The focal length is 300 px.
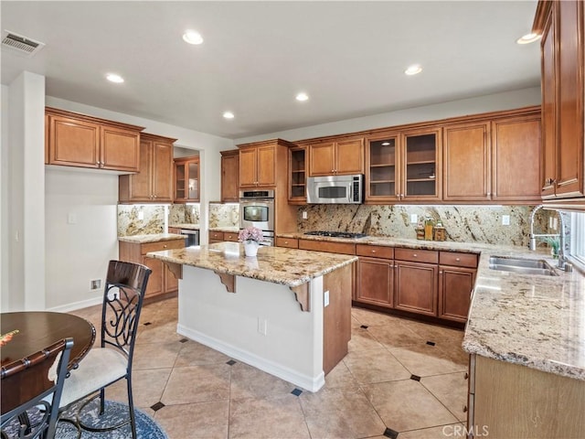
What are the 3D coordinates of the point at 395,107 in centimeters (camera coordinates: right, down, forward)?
(140, -152, 403)

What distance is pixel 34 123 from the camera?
3.05m

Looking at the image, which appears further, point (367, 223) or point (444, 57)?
point (367, 223)

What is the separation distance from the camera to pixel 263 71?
2.96m

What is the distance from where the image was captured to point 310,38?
2381 millimetres

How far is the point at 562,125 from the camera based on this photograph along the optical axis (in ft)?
4.42

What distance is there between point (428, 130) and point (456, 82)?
2.08 feet

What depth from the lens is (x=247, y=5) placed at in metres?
1.99

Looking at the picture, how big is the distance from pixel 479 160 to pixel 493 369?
3.03 m

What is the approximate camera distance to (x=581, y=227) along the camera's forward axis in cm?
243

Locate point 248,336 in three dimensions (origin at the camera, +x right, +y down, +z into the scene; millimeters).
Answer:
(-394, 1035, 2639)

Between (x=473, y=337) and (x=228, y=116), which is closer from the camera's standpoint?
(x=473, y=337)

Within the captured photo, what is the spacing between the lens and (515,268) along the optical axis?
2.62 metres

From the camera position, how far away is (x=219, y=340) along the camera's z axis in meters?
2.86

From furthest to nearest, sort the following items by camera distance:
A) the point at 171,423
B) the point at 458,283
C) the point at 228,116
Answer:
the point at 228,116, the point at 458,283, the point at 171,423

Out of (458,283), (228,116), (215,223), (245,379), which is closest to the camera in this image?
(245,379)

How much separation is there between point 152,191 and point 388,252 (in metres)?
3.51

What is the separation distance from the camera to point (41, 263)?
3119mm

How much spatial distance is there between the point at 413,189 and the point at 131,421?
12.1ft

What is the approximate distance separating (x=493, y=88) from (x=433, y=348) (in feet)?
9.63

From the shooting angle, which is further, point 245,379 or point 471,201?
point 471,201

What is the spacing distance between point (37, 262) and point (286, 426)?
3007 mm

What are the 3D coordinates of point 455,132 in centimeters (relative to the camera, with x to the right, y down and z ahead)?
(196, -105, 356)
